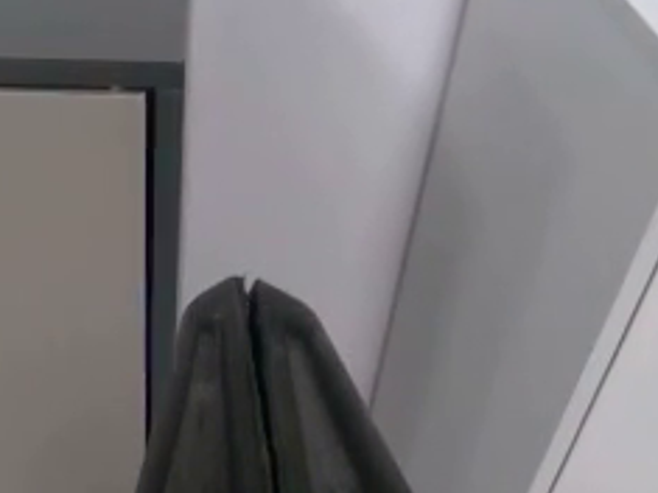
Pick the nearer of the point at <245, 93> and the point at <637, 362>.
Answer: The point at <637, 362> is the nearer one.
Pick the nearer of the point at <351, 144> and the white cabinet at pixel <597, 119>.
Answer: The white cabinet at pixel <597, 119> is the nearer one.
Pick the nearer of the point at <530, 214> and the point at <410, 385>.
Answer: The point at <530, 214> is the nearer one.
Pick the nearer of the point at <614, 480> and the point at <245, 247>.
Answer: The point at <614, 480> is the nearer one.
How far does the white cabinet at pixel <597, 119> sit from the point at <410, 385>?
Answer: roughly 306mm
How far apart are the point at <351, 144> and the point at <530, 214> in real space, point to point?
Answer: Close to 212mm.
